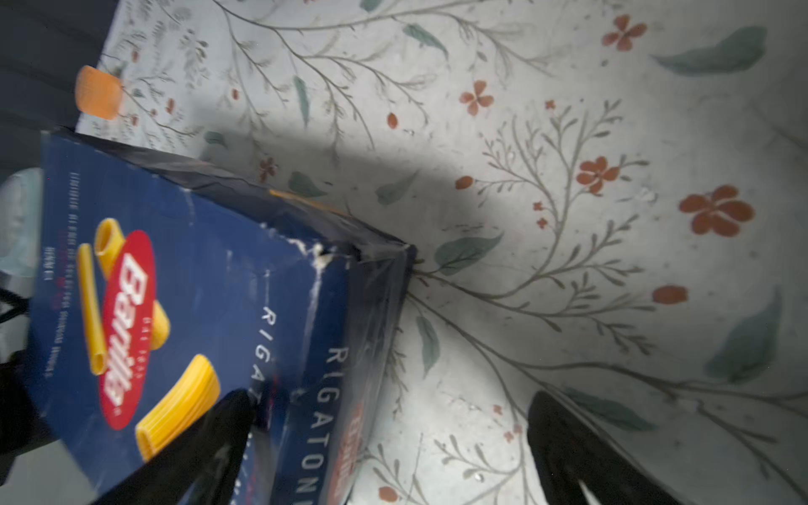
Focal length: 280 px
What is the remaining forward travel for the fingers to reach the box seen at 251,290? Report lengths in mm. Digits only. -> 10
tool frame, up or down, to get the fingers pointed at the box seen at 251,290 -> up
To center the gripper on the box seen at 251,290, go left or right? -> left
